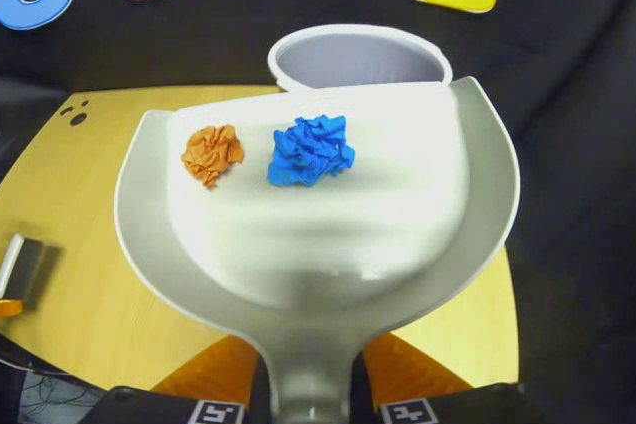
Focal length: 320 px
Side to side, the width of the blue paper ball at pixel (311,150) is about 43 mm.
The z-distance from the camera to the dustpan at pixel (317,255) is 152 mm.
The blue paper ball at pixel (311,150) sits 168 mm from the camera.
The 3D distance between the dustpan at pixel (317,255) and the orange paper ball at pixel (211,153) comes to 88 mm.
